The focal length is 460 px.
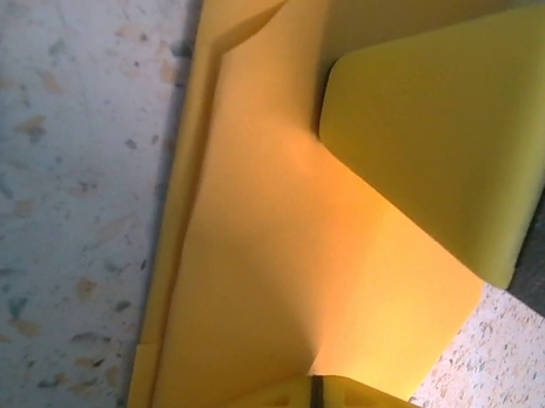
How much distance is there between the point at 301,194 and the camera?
0.080 meters

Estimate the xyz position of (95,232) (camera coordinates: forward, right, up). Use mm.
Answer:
(60, -23, -4)

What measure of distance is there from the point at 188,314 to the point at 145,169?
2.3cm

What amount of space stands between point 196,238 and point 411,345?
0.242ft

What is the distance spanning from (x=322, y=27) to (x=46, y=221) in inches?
1.98

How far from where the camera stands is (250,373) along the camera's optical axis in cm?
8.1

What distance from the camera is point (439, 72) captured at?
5.7 centimetres

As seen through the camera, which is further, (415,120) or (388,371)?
(388,371)

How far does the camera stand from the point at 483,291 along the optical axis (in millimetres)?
138

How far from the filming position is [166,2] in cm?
6.1

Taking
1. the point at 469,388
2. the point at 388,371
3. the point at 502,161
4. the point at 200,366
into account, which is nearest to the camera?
the point at 502,161

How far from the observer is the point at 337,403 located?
0.239 ft

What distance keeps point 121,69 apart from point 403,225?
6.7 centimetres

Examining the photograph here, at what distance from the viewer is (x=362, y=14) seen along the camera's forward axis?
0.263 feet

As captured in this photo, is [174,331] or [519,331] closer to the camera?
[174,331]

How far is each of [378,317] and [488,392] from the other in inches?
3.50

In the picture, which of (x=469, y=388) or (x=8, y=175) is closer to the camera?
(x=8, y=175)

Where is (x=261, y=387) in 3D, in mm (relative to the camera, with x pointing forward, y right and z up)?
(82, -2, -34)

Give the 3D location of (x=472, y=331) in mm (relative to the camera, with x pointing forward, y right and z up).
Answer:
(138, 64, -40)

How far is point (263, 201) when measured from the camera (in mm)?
75

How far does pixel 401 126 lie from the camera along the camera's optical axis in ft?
0.201

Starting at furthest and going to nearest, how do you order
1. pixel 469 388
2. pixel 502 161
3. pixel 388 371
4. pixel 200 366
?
pixel 469 388
pixel 388 371
pixel 200 366
pixel 502 161
